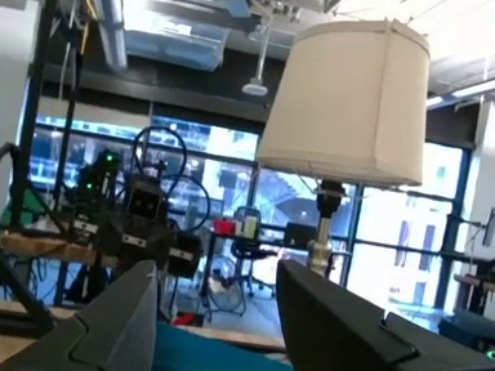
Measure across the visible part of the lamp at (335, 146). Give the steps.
Actual size ≈ 21.9 cm
Edges: (261, 141), (422, 152)
Apparent size = √((422 − 261)² + (152 − 141)²) = 161 px
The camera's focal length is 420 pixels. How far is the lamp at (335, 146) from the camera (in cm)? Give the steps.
Depth = focal length × actual size ÷ apparent size = 420 × 21.9 ÷ 161 = 57.1 cm
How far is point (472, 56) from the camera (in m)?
3.718
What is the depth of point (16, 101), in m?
3.746
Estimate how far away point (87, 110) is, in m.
4.499
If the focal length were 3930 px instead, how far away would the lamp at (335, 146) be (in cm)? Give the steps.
Depth = focal length × actual size ÷ apparent size = 3930 × 21.9 ÷ 161 = 534.6 cm
